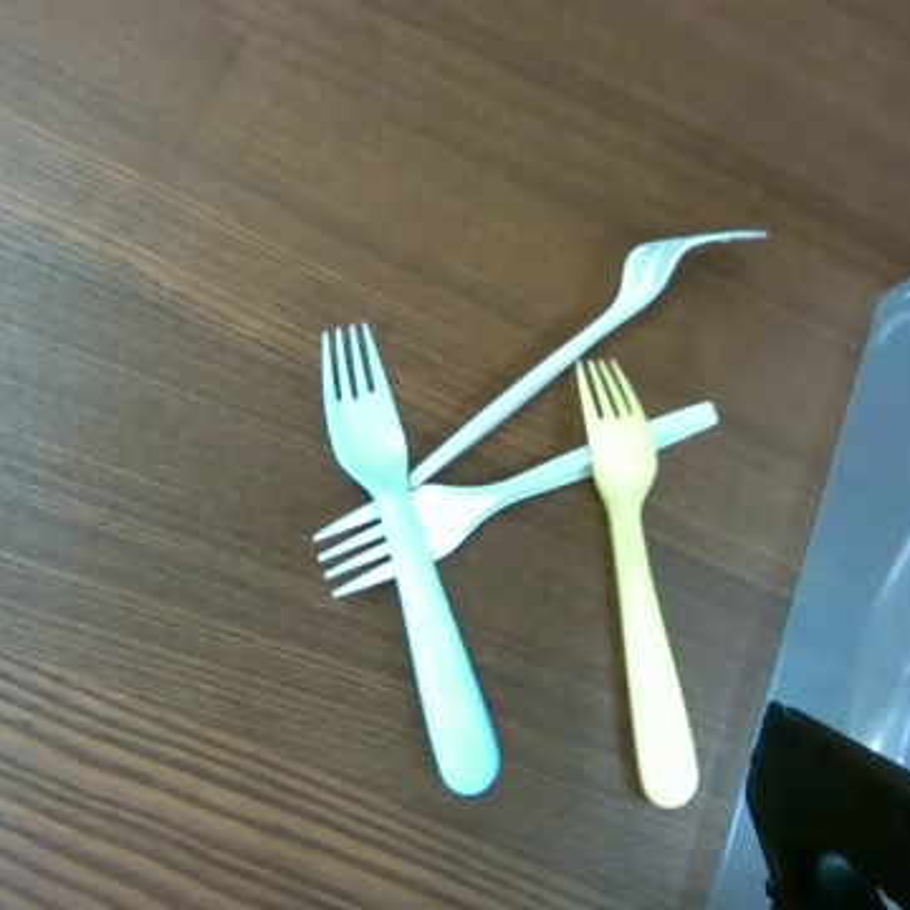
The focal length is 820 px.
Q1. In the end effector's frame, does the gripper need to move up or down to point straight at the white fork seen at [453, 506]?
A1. down

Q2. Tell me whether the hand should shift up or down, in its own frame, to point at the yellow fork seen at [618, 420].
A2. down

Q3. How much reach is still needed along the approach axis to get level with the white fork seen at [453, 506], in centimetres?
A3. 17.0 centimetres

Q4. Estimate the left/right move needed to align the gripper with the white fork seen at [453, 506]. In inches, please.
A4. right by 1.2 inches

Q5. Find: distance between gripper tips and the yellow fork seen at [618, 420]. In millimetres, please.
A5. 223 millimetres

